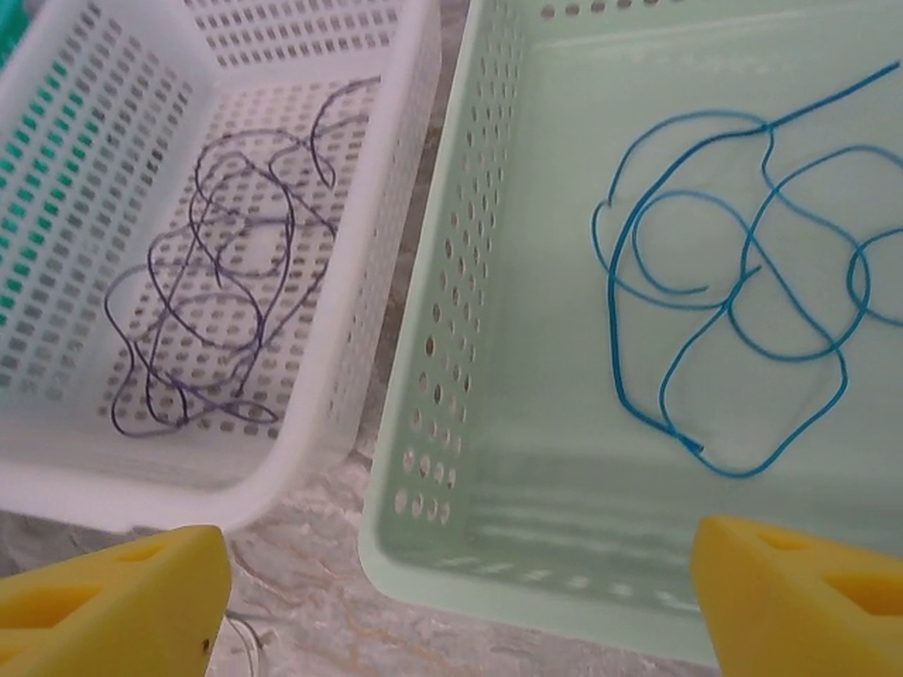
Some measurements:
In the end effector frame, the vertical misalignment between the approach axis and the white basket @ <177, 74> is 77mm up.
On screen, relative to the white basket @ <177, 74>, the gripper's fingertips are lower.
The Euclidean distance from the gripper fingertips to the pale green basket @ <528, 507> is 161mm.
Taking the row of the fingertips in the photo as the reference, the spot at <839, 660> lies below it.
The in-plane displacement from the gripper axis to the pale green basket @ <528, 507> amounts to 33mm right and 101mm down.
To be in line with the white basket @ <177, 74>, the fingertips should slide 203mm left.
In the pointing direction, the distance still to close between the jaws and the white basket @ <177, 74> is 378mm.
